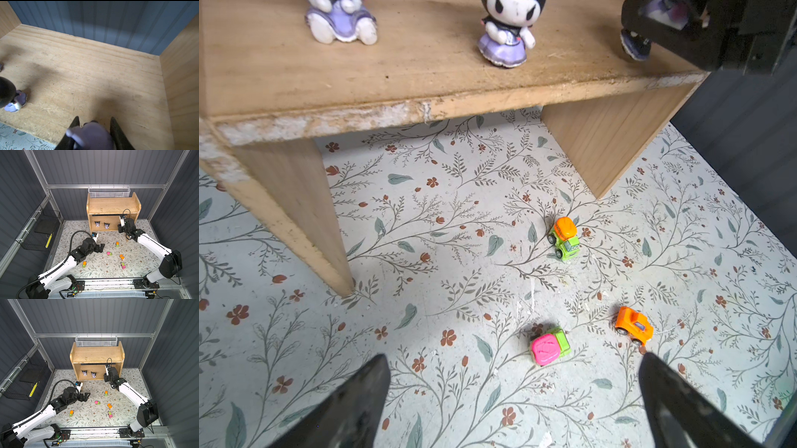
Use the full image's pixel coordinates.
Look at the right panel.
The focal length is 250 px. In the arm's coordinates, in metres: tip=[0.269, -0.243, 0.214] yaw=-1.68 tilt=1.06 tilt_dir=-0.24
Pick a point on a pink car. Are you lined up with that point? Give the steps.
Pink car: at (550, 346)
Where the gripper would land if lowered vertically: (466, 389)
Offset right in the image ≈ 0.082 m
Offset up in the image ≈ 0.036 m
Image right, in the arm's axes = (cos(yaw), sin(yaw)) = (cos(-1.68), sin(-1.68)) = (-0.109, -0.994)
Image up, in the arm's axes = (-sin(yaw), cos(yaw)) = (0.994, -0.109)
Move = offset right × image right + offset up × image up = 0.082 × (-0.109, -0.994) + 0.036 × (0.994, -0.109) = (0.027, -0.085) m
Goal = tip + move = (0.269, -0.243) + (0.027, -0.085) = (0.296, -0.328) m
Length of the move = √(0.027² + (-0.085)²) = 0.089 m
Lined up (within 0.02 m)? 0.089 ≥ 0.02, so no
